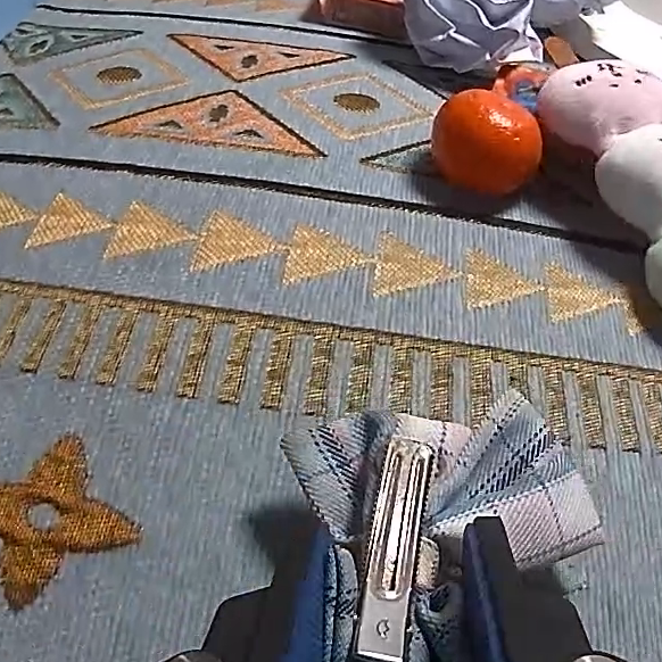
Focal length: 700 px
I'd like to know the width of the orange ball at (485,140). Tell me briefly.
Roughly 3.7 cm.
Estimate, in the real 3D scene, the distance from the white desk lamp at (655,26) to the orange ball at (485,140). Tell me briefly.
roughly 23.7 cm
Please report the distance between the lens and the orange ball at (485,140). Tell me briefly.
21.9 cm, roughly.
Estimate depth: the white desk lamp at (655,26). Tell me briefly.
Around 36.8 cm.
